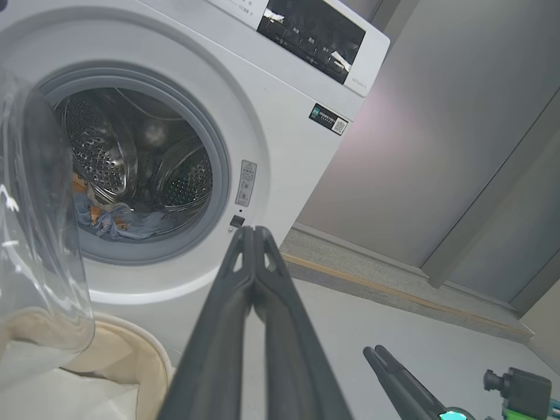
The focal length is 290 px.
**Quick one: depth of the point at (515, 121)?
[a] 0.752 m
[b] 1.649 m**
b

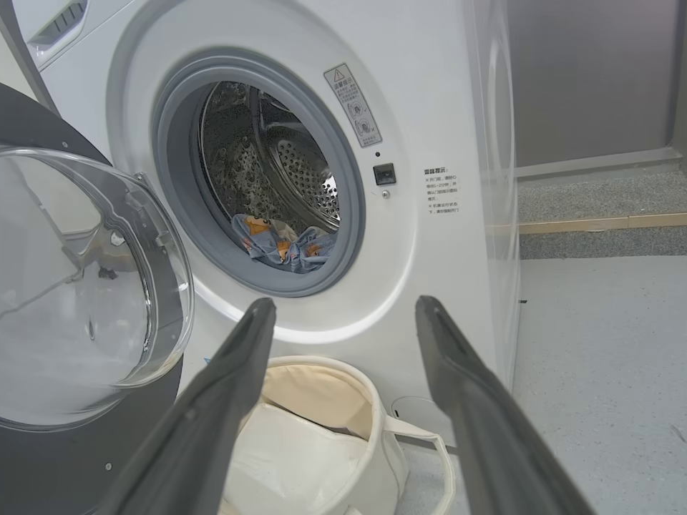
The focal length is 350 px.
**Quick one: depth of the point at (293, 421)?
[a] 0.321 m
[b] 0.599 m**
b

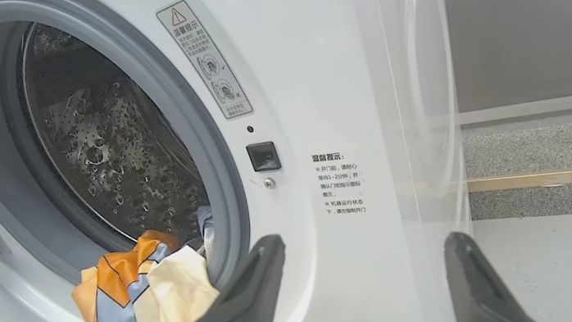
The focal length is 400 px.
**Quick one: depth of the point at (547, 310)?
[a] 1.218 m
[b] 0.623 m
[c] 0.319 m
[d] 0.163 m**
b

